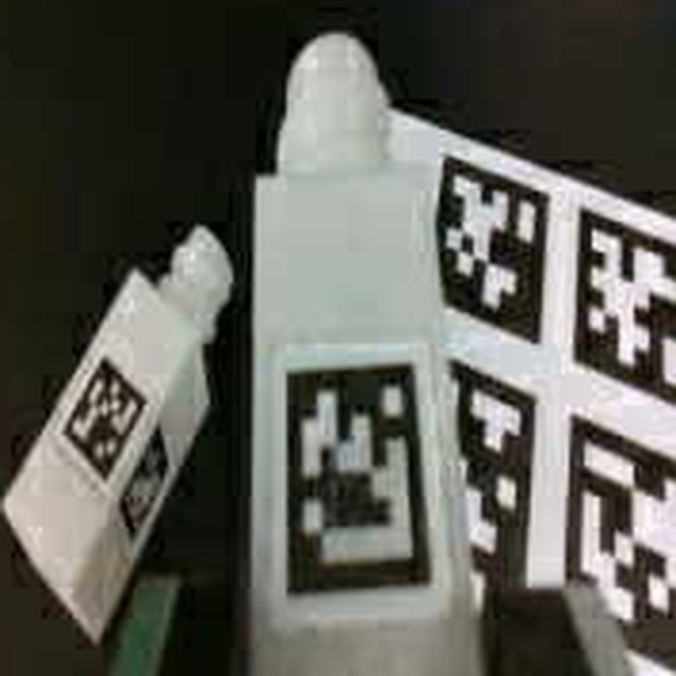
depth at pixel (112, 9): 12.0 inches
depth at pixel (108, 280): 10.0 inches
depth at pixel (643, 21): 12.5 inches
